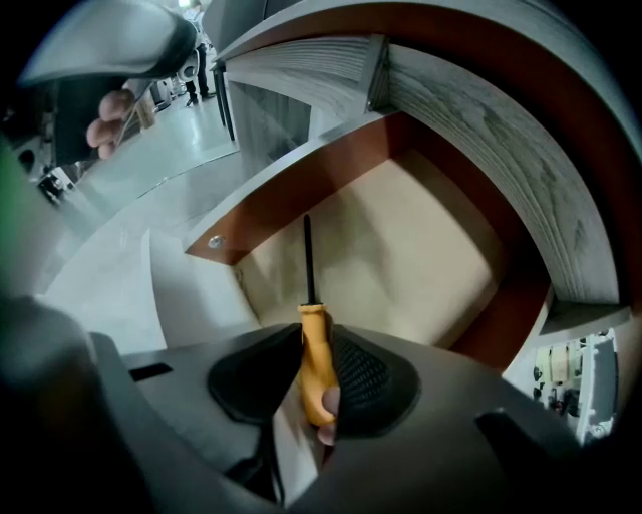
Q: If I'm looking through this camera, how far away is the screwdriver at pixel x=315, y=360?
A: Roughly 9.5 cm.
Q: In the actual world, the screwdriver at pixel x=315, y=360 is how far from the drawer at pixel x=300, y=191?
A: Around 12.8 cm.
Q: how about the drawer at pixel x=300, y=191, is it farther than 8 cm from the camera
A: yes
Q: Of the surface at x=308, y=138 and the surface at x=427, y=156, which is a longer way from the camera?
A: I think the surface at x=308, y=138.
Q: Is the surface at x=403, y=283 located more distant from the camera compared to the surface at x=362, y=176?
A: no
